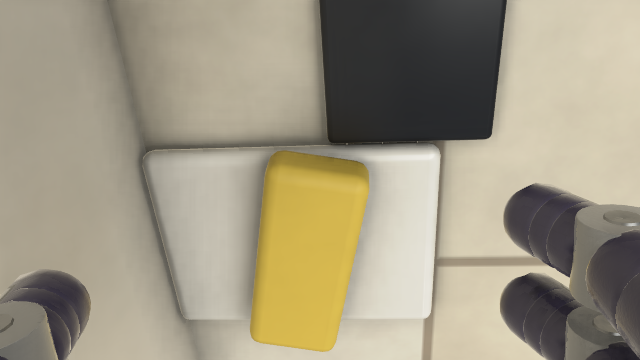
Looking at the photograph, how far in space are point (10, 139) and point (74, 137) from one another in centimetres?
4.4

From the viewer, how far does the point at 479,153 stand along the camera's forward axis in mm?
305

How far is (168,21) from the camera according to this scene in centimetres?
27.7

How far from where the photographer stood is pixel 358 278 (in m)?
0.338

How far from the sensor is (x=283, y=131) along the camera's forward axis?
30.5 centimetres

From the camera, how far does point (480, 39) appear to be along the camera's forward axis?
264 mm

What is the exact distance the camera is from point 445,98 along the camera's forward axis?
0.281m

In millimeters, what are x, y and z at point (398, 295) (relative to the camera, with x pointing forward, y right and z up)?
(344, 50, -74)

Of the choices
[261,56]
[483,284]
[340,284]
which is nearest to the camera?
[261,56]

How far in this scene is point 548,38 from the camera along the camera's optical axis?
0.270 metres

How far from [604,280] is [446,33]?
0.194 m

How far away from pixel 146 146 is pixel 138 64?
50 millimetres

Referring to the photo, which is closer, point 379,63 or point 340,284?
point 379,63

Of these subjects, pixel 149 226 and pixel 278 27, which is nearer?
pixel 278 27

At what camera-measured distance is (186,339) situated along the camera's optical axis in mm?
380

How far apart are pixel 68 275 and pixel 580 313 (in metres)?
0.112

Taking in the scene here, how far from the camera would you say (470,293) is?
35.9cm

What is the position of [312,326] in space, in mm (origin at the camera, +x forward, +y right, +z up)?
(323, -4, -88)

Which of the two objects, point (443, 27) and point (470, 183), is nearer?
point (443, 27)

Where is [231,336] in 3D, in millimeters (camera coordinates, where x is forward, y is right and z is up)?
(393, -65, -114)

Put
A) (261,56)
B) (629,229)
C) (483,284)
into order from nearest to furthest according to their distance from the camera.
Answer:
(629,229)
(261,56)
(483,284)

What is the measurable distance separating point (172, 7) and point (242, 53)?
4.1cm

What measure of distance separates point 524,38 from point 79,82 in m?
0.215
